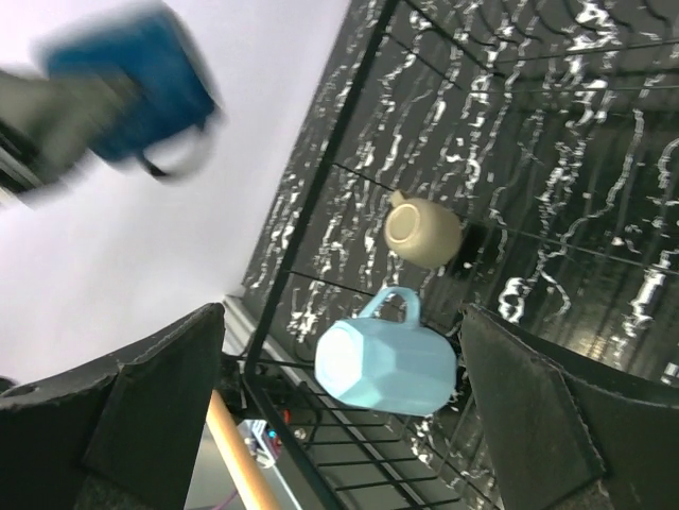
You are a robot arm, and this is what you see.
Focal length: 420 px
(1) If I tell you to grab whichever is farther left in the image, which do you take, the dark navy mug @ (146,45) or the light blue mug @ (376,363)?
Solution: the dark navy mug
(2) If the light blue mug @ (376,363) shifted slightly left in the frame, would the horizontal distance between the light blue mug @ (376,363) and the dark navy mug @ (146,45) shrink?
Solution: yes
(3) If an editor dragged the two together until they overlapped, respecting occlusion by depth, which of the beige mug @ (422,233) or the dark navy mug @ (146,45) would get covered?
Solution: the beige mug
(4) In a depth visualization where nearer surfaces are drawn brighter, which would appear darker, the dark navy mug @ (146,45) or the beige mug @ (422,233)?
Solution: the beige mug
